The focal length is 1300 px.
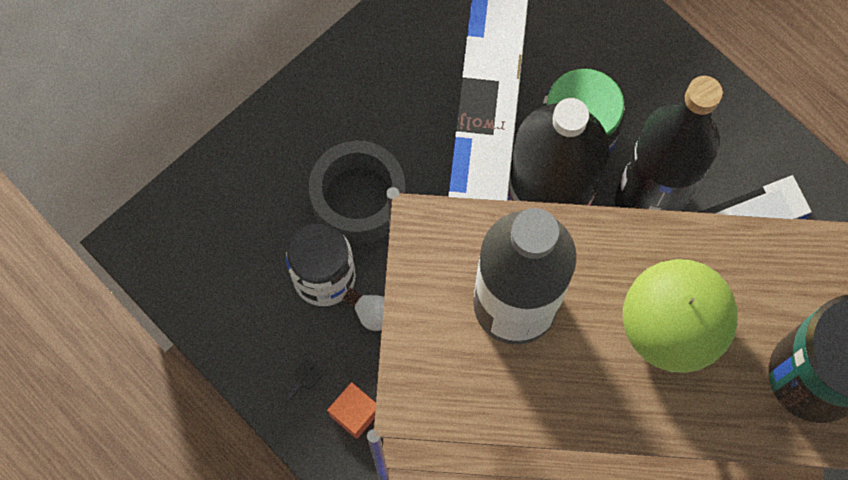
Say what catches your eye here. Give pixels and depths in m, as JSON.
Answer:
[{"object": "cube", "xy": [353, 410], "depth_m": 1.338}]

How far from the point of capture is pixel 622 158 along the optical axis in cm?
145.9

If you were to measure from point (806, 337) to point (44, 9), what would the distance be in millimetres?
744

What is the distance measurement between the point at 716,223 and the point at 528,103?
0.483 meters

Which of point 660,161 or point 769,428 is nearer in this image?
point 769,428

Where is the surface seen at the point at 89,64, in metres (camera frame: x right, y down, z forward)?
(-0.344, -0.181, 1.339)

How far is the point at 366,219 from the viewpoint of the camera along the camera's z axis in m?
1.388

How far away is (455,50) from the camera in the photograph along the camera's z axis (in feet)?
4.915

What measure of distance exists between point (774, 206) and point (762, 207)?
0.013 meters

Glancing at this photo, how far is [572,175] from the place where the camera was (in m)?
1.189

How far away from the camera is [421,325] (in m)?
1.006

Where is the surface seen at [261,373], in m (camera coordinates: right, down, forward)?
(-0.173, 0.142, 1.387)

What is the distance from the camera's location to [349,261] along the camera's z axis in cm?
133.9

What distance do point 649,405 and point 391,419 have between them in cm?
19.6

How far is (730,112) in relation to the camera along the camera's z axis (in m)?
1.475

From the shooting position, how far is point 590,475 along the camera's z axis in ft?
3.809

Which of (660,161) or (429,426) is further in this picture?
(660,161)
